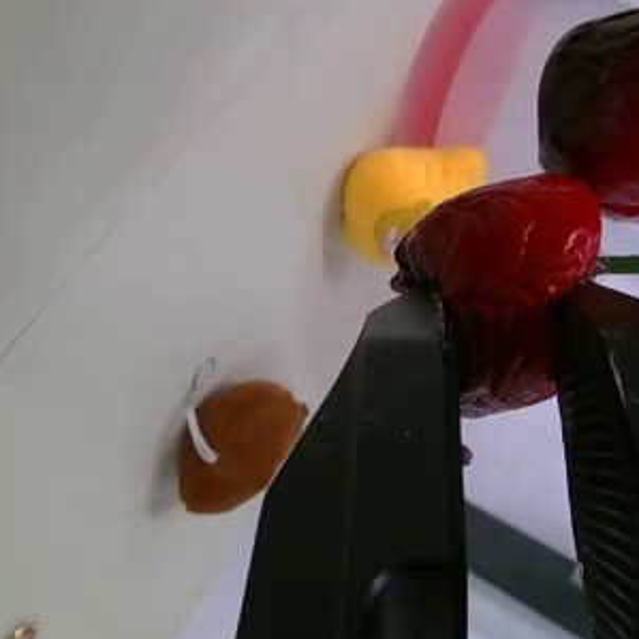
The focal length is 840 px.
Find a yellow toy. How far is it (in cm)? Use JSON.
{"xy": [394, 184], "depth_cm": 49.6}
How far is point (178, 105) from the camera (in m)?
0.314
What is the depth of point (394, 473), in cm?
6.5
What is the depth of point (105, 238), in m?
0.307
